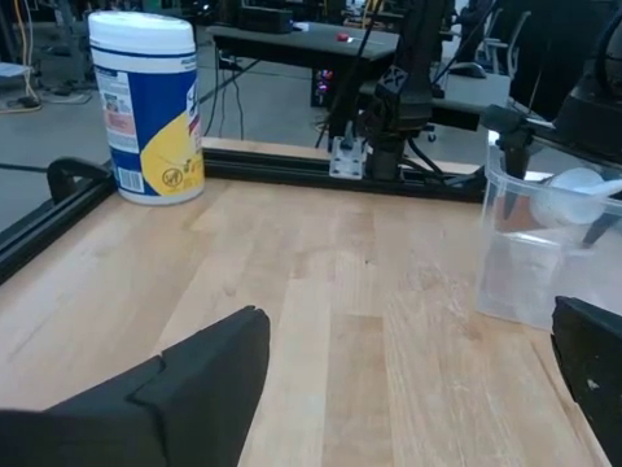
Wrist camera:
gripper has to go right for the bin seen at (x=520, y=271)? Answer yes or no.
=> Yes.
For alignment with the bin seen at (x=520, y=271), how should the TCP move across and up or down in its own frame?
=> Move the gripper 131 millimeters right and 109 millimeters down.
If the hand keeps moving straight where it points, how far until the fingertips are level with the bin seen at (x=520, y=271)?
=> Around 263 millimeters forward.
